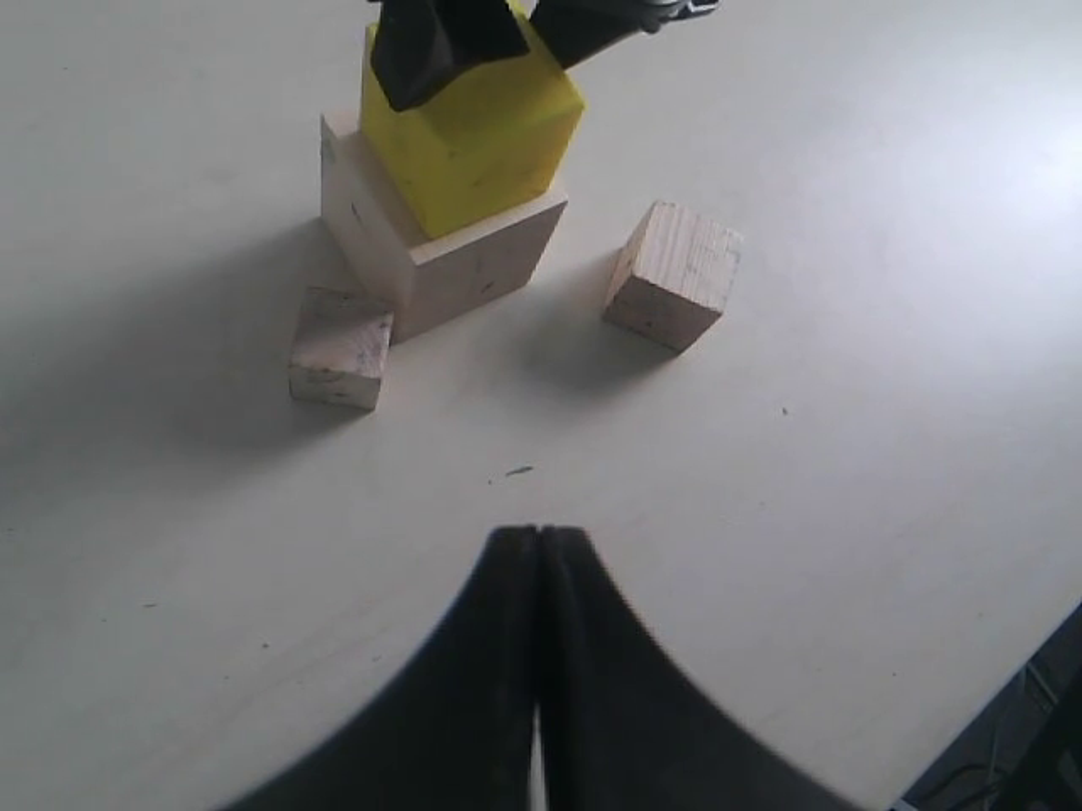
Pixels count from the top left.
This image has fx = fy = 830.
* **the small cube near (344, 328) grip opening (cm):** 3.8
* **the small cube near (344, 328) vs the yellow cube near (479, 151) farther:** small cube
